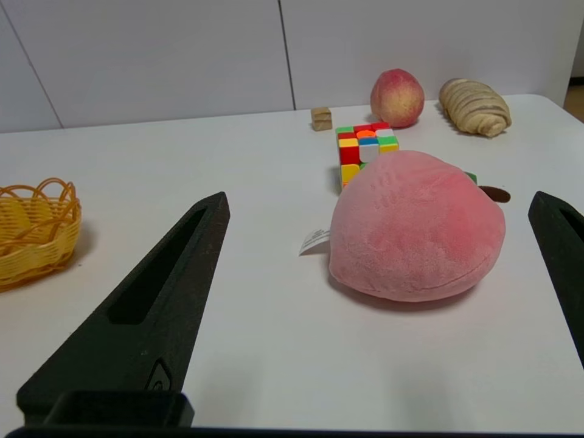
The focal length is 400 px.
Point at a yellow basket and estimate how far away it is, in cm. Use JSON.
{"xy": [22, 251], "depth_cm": 30.8}
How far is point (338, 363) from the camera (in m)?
0.240
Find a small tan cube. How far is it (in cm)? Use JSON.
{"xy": [320, 113], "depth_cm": 55.9}
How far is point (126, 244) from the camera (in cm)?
37.0
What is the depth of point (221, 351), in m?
0.255
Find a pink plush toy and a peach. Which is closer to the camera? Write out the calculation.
Pink plush toy: pixel (417, 227), depth ≈ 23.5 cm
Peach: pixel (398, 93), depth ≈ 51.5 cm
Depths: 23.5 < 51.5
Answer: pink plush toy
